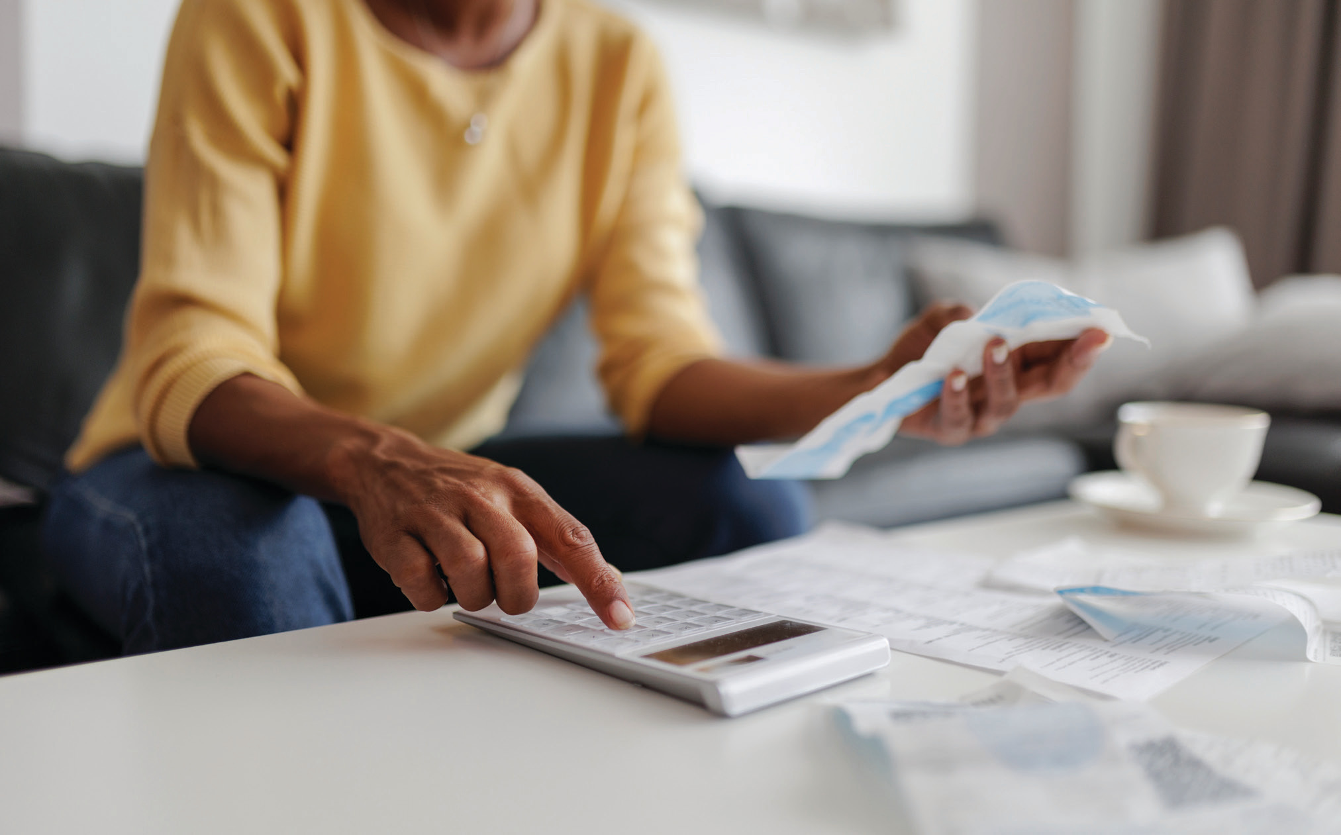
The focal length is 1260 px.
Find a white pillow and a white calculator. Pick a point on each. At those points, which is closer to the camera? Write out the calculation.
White pillow: pixel (1124, 282), depth ~ 156.3 cm
White calculator: pixel (692, 647), depth ~ 45.0 cm
Depths: 45.0 < 156.3
Closer: white calculator
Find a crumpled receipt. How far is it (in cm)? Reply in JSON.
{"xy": [930, 374], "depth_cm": 58.3}
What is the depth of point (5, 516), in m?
0.837
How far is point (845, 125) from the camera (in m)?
1.795
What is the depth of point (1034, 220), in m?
2.191
